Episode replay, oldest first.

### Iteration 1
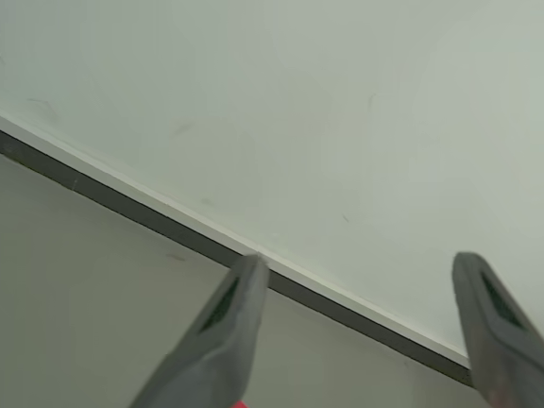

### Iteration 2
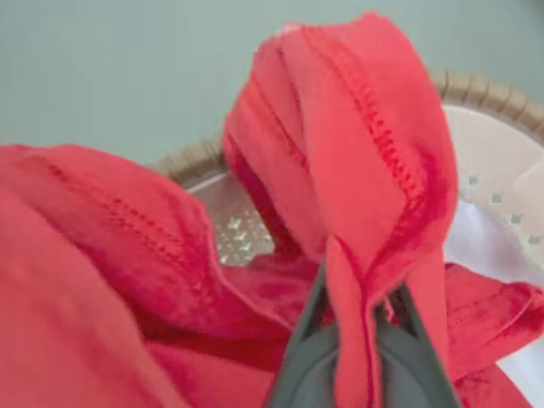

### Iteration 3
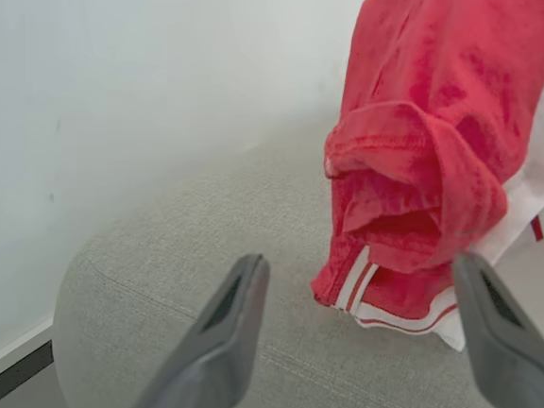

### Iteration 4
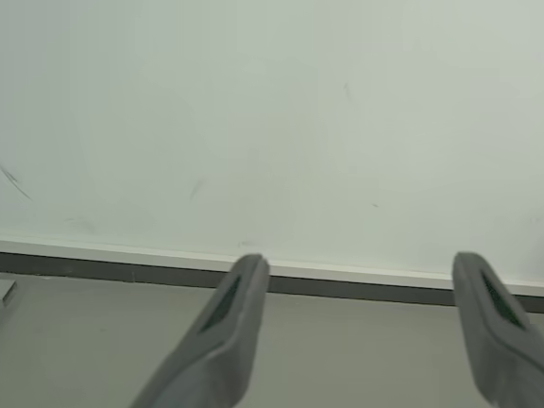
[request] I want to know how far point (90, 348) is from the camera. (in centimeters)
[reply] 70.8
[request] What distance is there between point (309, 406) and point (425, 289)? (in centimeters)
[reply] 31.5
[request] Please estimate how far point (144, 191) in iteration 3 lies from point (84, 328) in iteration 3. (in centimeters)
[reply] 41.1
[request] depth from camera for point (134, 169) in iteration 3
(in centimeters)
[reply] 79.6
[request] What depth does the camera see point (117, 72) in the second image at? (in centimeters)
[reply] 34.5
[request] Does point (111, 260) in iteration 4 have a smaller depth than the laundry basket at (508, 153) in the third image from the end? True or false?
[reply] False.
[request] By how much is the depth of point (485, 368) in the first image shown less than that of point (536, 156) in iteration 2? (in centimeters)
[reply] 8.5
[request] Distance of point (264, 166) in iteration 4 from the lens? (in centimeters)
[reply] 71.8
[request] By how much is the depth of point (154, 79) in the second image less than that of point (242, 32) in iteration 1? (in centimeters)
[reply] 27.6
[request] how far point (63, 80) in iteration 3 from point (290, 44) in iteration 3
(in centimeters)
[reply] 55.2
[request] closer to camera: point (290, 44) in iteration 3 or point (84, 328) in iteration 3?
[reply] point (84, 328) in iteration 3
